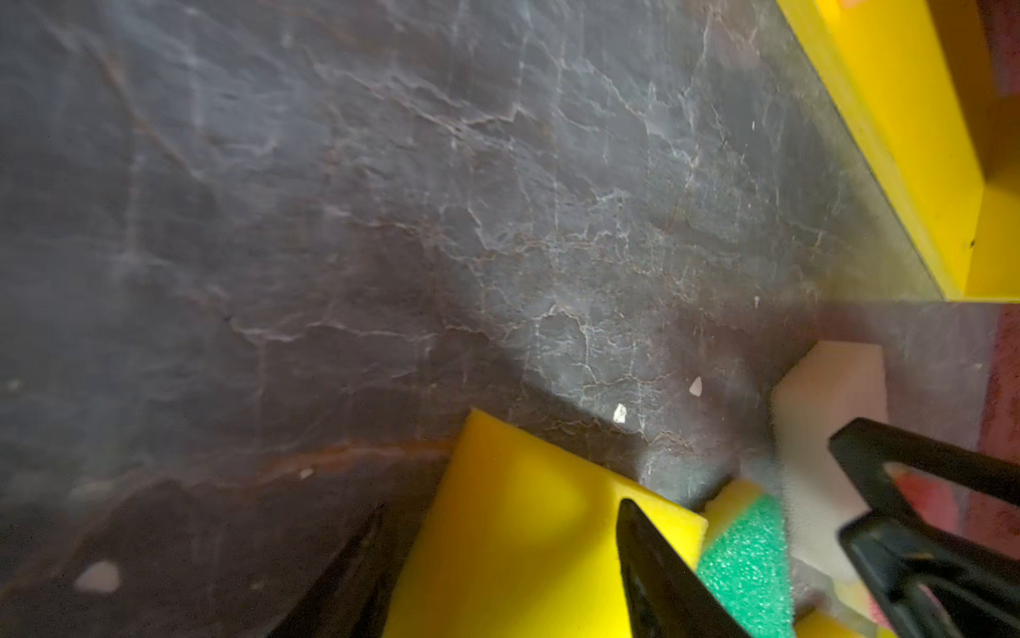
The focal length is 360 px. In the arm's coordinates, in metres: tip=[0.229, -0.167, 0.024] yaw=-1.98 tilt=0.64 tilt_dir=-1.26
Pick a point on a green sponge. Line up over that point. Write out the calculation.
Green sponge: pixel (741, 568)
Spot straight below the gripper: (503, 524)
Offset right in the picture ≈ 0.117 m
Offset up in the picture ≈ -0.054 m
Picture right, in the arm's axes = (cos(yaw), sin(yaw)) = (cos(-1.98), sin(-1.98)) = (-0.398, -0.917)
Picture up, in the arm's axes = (-sin(yaw), cos(yaw)) = (0.917, -0.398)
Move = offset right × picture right + offset up × picture up = 0.117 × (-0.398, -0.917) + (-0.054) × (0.917, -0.398) = (-0.096, -0.086) m
New position = tip + move = (0.229, -0.167) + (-0.096, -0.086) = (0.133, -0.253) m
Distance to move = √((-0.096)² + (-0.086)²) = 0.129 m
Lined up already (within 0.02 m)? 0.129 ≥ 0.02, so no
